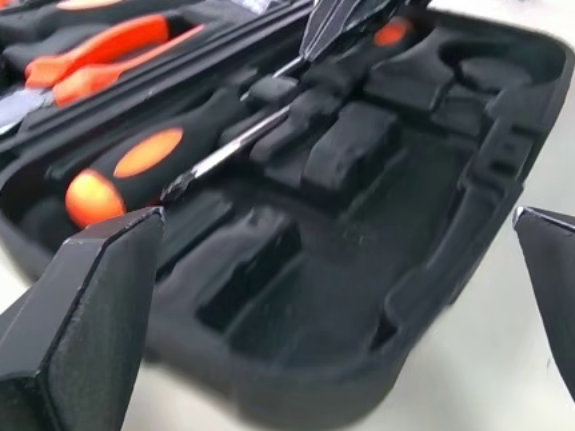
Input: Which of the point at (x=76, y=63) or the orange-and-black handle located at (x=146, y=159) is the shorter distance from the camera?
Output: the orange-and-black handle located at (x=146, y=159)
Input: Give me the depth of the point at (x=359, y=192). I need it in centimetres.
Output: around 19.6cm
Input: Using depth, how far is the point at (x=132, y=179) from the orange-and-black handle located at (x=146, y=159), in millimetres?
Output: around 10mm
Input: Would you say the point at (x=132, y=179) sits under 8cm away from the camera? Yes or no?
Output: no
